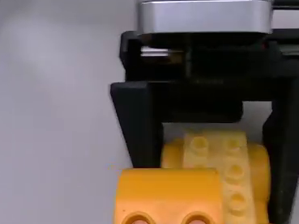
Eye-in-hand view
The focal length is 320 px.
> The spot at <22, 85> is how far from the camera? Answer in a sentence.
Seen from the camera, the spot at <22, 85> lies at a depth of 10.8 inches.
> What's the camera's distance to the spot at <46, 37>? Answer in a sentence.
From the lens, the spot at <46, 37> is about 13.0 inches away.
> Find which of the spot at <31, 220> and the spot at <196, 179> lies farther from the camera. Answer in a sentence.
Of the two, the spot at <31, 220> and the spot at <196, 179>, the farther is the spot at <31, 220>.
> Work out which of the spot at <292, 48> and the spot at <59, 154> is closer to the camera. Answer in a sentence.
Depth-wise, of the spot at <292, 48> and the spot at <59, 154>, the nearer is the spot at <292, 48>.
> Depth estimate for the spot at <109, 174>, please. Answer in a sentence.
In this image, the depth of the spot at <109, 174> is roughly 7.9 inches.
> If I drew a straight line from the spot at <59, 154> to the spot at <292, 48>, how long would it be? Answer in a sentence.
The spot at <59, 154> and the spot at <292, 48> are 6.2 inches apart.
